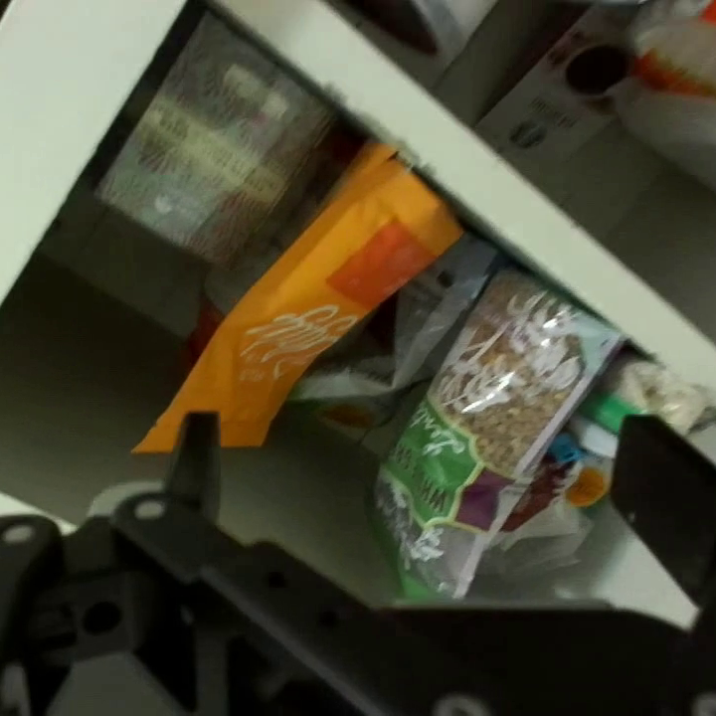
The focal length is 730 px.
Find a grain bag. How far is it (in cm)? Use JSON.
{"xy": [486, 398], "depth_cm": 38.3}
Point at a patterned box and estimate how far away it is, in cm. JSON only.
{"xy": [219, 139], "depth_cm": 32.8}
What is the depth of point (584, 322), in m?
0.345
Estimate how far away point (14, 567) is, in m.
0.099
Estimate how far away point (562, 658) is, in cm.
8.6
